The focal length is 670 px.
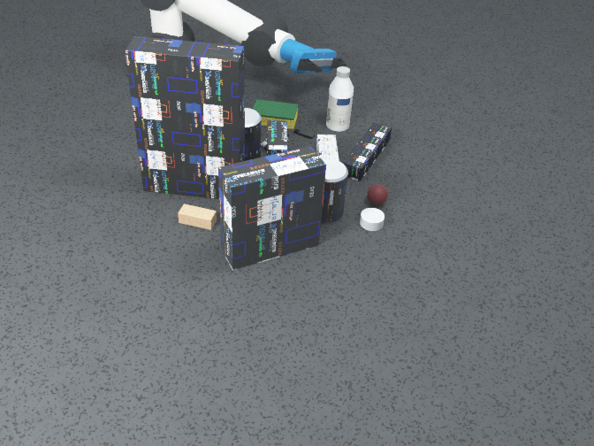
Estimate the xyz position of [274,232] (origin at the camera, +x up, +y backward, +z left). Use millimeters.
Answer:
(-17, -1205, 41)

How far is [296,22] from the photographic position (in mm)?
2020

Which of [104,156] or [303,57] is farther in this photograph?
[303,57]

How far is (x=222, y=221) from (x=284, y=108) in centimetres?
48.5

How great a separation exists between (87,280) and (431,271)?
626mm

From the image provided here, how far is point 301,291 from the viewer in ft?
3.904

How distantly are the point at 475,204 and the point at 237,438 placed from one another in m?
0.721

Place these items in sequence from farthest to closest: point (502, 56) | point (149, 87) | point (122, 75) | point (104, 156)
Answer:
point (502, 56) → point (122, 75) → point (104, 156) → point (149, 87)

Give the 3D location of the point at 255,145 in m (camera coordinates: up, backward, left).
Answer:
(0.166, -1.430, 0.088)

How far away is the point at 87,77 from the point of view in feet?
5.633

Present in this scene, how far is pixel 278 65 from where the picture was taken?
181.1 cm

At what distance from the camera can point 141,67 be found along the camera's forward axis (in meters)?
1.191

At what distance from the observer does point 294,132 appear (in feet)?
5.133

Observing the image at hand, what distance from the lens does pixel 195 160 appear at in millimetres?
1313

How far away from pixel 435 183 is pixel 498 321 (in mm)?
390

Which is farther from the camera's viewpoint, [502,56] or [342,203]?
[502,56]

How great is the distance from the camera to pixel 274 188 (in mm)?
1138
